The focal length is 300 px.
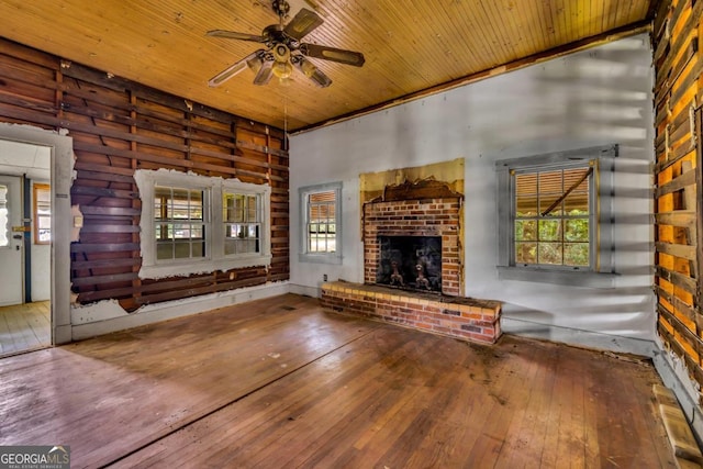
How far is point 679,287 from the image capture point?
6.89ft

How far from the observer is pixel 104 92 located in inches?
153

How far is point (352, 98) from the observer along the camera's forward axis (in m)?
4.66

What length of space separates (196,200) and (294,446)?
4.42 m

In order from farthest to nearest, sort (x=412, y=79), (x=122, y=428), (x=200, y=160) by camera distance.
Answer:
1. (x=200, y=160)
2. (x=412, y=79)
3. (x=122, y=428)

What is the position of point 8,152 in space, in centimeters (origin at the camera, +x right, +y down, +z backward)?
(-481, -116, -423)

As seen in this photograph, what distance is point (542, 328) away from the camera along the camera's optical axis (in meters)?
3.49

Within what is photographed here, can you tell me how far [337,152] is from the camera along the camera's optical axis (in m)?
5.48

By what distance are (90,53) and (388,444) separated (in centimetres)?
490

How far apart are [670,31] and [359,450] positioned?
379 cm

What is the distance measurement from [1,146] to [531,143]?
6833mm

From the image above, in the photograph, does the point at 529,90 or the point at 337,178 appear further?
the point at 337,178

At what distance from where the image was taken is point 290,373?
274 cm

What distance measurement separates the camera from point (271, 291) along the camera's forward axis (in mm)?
5828

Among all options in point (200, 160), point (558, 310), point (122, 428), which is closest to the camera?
point (122, 428)

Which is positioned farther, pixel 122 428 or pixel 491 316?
pixel 491 316

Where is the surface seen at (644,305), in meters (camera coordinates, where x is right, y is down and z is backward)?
(2.89, 0.71, -2.98)

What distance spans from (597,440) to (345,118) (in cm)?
507

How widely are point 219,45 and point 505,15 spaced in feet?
9.71

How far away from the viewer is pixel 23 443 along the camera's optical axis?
1.86 meters

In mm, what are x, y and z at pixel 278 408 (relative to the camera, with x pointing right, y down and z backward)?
(-537, 1276, -2217)

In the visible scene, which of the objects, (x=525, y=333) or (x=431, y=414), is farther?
(x=525, y=333)

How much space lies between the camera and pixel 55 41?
3.21m
